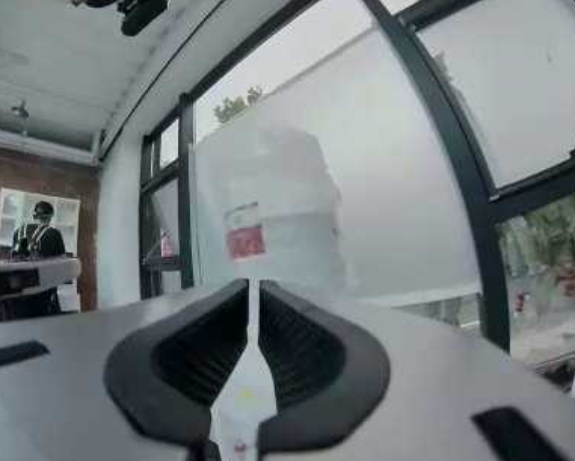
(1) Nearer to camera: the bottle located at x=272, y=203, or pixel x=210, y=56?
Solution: The bottle located at x=272, y=203
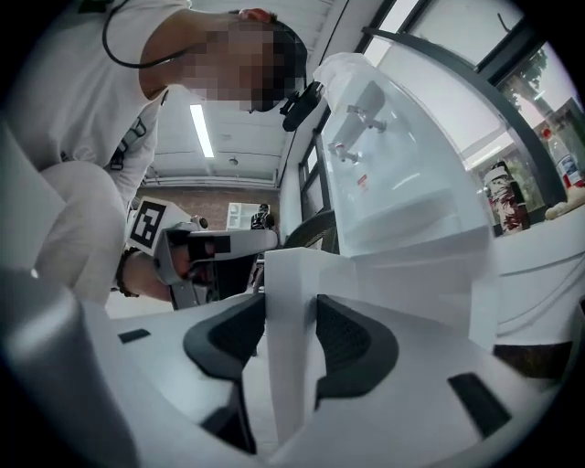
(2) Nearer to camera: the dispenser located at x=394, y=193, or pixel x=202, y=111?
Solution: The dispenser located at x=394, y=193
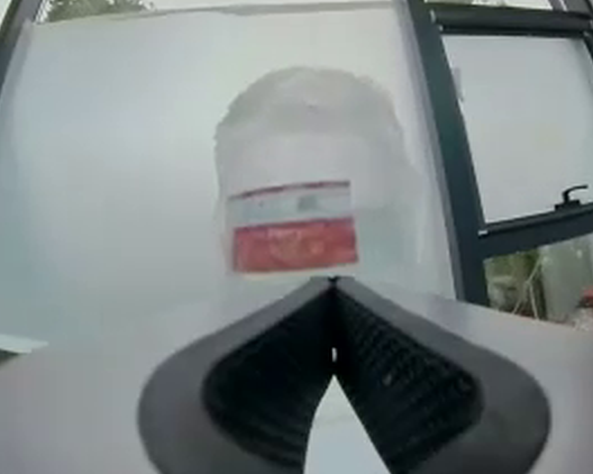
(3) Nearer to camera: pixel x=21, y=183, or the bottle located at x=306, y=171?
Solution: The bottle located at x=306, y=171
